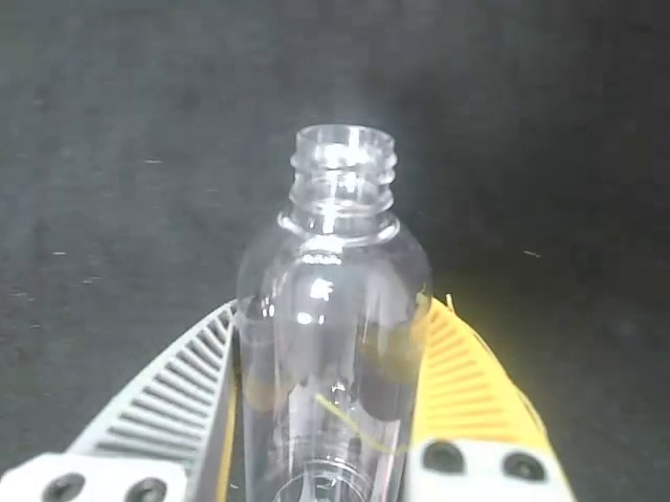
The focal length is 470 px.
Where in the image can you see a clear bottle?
[332,313]

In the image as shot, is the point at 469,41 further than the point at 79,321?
No

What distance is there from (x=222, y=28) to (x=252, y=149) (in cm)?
3.1

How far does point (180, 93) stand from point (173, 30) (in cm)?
1.5

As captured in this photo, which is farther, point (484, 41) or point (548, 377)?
point (548, 377)

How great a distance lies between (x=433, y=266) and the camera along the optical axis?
5.42 inches

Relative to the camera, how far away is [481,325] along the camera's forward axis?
142 millimetres

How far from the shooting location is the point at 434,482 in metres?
0.073

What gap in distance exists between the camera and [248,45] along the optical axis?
12.2cm

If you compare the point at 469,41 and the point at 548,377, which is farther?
the point at 548,377

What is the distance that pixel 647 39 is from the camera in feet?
0.374

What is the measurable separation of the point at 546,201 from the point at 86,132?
0.128 metres

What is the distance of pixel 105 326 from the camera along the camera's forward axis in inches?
6.09

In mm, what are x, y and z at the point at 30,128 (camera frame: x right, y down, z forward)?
(-82, -33, 135)

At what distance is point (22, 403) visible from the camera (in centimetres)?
16.9

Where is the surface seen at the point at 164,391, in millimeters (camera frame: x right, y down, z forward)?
(-31, 28, 93)

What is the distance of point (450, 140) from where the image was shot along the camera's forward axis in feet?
0.413

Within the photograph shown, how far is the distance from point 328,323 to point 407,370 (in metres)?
0.021
